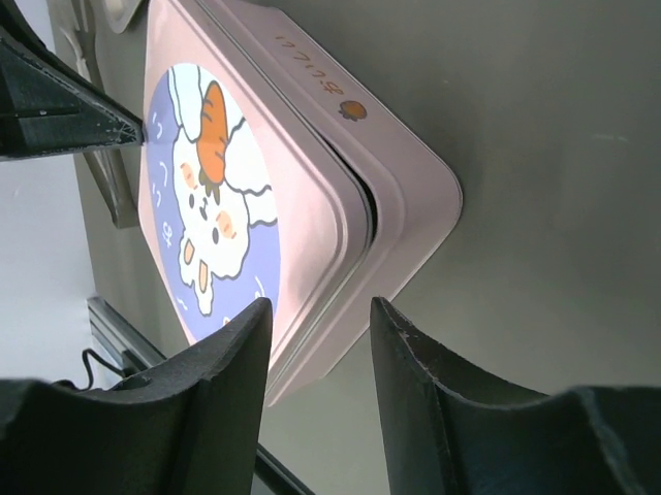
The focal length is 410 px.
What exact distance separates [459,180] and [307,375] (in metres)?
0.14

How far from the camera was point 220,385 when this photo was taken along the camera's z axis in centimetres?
7.7

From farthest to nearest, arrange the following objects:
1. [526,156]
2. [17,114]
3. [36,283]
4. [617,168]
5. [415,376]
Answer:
[36,283], [17,114], [526,156], [617,168], [415,376]

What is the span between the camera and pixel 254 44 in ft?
0.60

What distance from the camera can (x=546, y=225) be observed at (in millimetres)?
157

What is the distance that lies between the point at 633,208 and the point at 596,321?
44 millimetres

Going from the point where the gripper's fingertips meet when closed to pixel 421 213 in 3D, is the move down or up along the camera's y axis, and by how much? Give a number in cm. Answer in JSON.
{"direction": "up", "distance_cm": 3.5}

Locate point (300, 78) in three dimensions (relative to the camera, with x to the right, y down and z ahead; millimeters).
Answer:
(-13, -76, 177)

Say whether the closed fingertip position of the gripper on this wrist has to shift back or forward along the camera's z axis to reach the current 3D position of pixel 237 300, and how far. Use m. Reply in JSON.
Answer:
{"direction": "forward", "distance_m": 0.057}

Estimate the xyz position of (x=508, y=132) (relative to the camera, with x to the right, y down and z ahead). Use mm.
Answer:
(71, -47, 160)

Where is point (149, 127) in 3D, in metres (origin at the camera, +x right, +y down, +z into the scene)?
(-0.113, -0.078, 0.252)

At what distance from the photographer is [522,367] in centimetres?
17.5

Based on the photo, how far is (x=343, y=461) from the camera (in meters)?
0.28

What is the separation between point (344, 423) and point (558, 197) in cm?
19.7

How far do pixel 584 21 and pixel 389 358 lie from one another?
131mm

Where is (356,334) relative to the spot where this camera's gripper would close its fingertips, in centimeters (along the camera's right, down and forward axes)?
(1.9, 2.7, 8.1)

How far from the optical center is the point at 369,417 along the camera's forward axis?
0.828 feet

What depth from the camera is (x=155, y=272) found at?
0.47 m

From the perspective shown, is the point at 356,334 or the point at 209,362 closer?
the point at 209,362

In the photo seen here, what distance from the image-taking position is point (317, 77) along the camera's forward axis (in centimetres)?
18.5

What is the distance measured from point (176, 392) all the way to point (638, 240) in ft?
0.50

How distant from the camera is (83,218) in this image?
2.381 feet

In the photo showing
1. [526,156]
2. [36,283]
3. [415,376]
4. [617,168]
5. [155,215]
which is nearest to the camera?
[415,376]

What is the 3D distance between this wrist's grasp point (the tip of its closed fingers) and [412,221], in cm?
4.7

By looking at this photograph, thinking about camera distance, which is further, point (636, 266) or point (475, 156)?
point (475, 156)

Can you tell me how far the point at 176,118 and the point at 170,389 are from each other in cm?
18.7

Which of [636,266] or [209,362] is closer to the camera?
[209,362]
